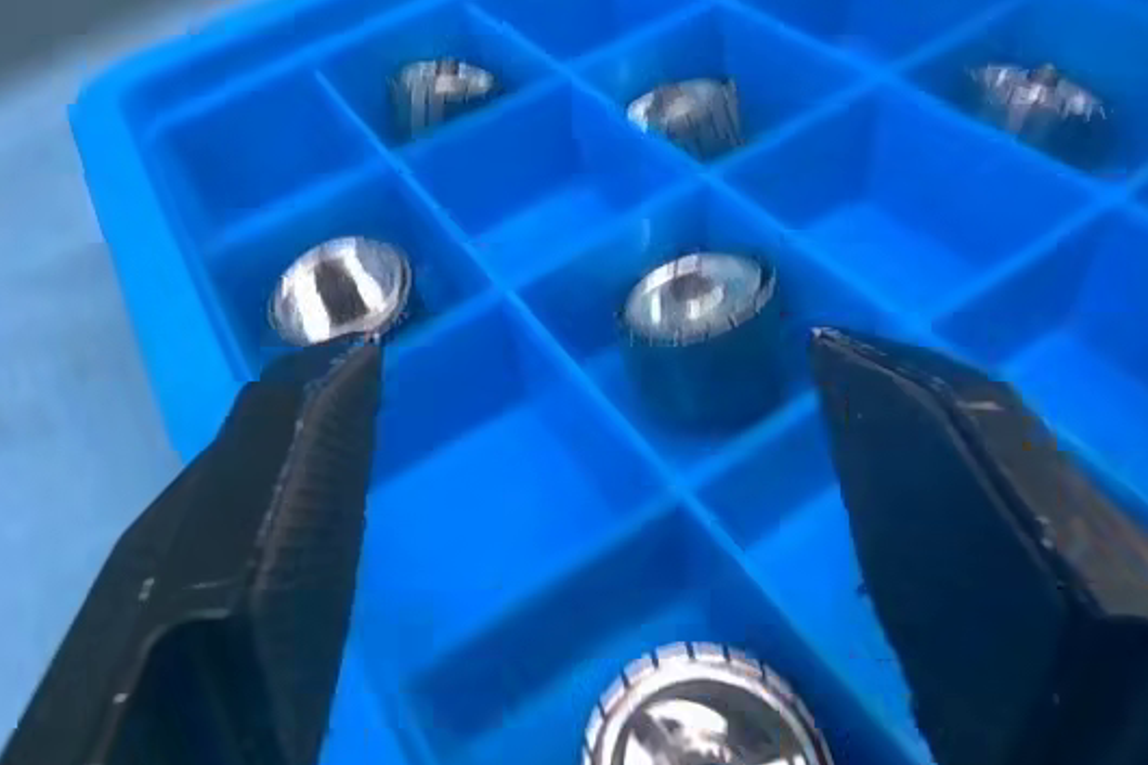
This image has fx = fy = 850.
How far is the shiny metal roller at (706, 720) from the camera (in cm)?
12.7
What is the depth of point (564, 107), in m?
0.231
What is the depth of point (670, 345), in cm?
17.1
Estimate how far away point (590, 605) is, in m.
0.146
